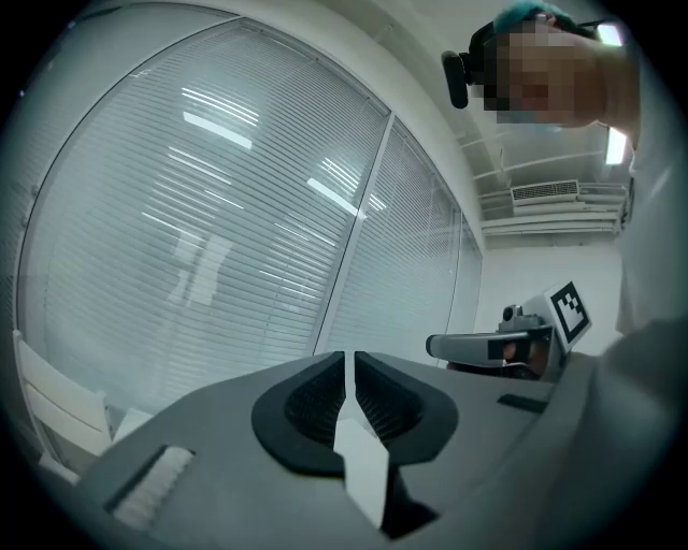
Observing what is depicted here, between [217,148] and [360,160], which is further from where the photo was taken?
[360,160]

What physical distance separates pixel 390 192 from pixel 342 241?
40.2cm

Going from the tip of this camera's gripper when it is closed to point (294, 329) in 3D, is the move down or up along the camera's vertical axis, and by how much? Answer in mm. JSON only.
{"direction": "down", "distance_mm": 120}

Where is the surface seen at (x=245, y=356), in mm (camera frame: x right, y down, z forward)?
(-286, 236, 395)

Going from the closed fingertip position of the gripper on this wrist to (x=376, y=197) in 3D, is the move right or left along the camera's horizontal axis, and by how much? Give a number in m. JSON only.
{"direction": "right", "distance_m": 0.134}

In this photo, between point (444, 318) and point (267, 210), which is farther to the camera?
point (444, 318)

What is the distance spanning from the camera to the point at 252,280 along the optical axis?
1.347 ft

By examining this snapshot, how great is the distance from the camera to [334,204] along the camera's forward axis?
54.8 cm

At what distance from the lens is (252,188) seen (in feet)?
1.291

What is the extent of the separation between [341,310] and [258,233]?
1.218ft

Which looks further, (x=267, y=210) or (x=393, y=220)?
(x=393, y=220)

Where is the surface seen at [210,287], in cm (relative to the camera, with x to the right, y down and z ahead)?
(-34.6, 3.4, 34.6)

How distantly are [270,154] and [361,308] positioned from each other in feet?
2.068

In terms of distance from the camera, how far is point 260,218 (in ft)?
1.364

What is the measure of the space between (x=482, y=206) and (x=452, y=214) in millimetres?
1641

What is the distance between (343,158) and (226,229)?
19.63 inches

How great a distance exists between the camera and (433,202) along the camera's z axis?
100.8 cm

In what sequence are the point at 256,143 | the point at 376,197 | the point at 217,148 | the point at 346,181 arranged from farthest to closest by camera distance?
the point at 376,197, the point at 346,181, the point at 256,143, the point at 217,148

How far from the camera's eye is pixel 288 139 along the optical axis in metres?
0.436

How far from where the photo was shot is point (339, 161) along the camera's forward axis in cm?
55.0

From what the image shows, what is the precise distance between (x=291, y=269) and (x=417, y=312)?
28.91 inches

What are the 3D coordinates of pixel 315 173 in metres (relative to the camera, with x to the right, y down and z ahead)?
(-0.101, -0.347, 0.500)

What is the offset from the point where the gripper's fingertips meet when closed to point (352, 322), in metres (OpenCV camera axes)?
(0.019, 0.132, 0.492)

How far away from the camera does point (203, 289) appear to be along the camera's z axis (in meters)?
0.336

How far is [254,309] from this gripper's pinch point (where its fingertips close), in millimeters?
405

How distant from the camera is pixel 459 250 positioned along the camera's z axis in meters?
1.267

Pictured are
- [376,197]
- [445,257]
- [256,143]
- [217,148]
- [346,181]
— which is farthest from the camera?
[445,257]
